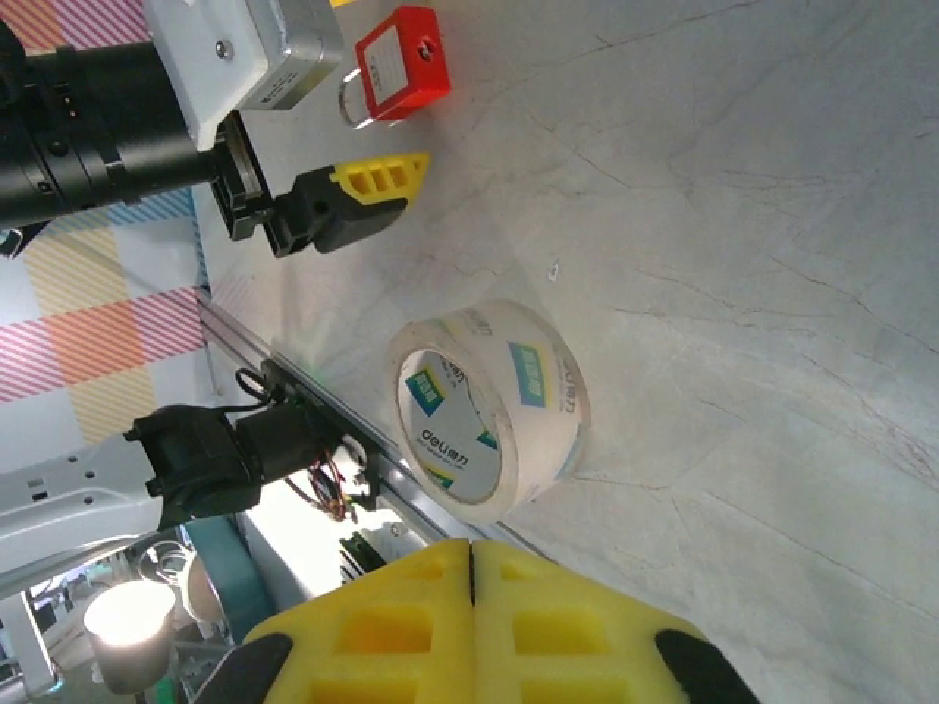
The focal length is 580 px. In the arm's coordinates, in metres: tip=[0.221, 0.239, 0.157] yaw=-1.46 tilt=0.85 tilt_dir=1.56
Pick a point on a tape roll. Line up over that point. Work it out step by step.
Tape roll: pixel (490, 392)
Going straight down, the gripper lands at: (815, 349)
Error right in the image ~ -0.101 m
Error up in the image ~ -0.035 m
Image right, in the arm's axes = (cos(yaw), sin(yaw)) = (cos(-1.46), sin(-1.46)) = (0.111, -0.994)
Image up, in the arm's axes = (-sin(yaw), cos(yaw)) = (0.994, 0.111)
Move = error right * image right + error up * image up = -0.101 * (0.111, -0.994) + (-0.035) * (0.994, 0.111) = (-0.046, 0.097) m
Target = tip + move = (0.221, 0.239) + (-0.046, 0.097) = (0.175, 0.336) m
Length of the move = sqrt((-0.046)**2 + 0.097**2) = 0.107 m
Lined up before the move (within 0.02 m)? 0.107 >= 0.02, so no
